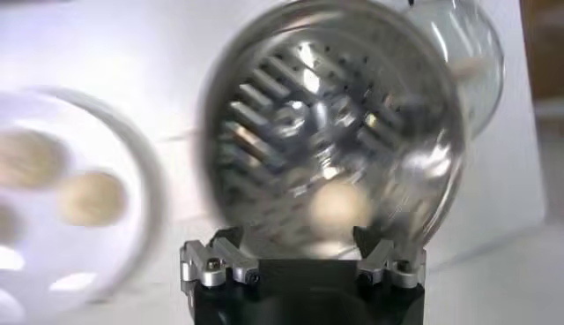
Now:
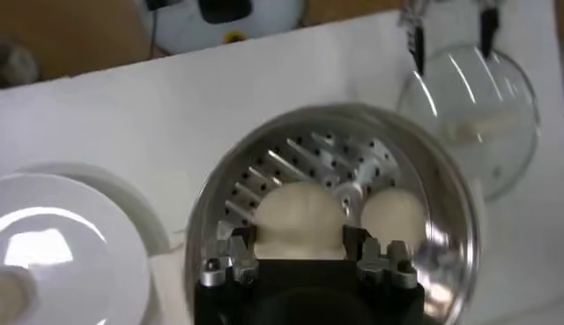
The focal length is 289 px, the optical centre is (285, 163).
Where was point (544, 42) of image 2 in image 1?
out of view
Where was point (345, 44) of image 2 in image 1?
out of view
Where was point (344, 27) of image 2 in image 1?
out of view
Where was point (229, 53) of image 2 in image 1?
out of view
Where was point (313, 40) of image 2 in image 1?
out of view
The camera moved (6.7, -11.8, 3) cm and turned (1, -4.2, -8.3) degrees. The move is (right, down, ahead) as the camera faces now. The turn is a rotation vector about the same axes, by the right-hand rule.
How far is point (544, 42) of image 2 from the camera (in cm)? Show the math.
Same point in image 1: out of view, so can't triangulate
Estimated depth ~ 53.3 cm
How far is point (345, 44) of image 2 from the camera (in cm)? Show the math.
Same point in image 1: out of view, so can't triangulate
Estimated depth ~ 48.7 cm
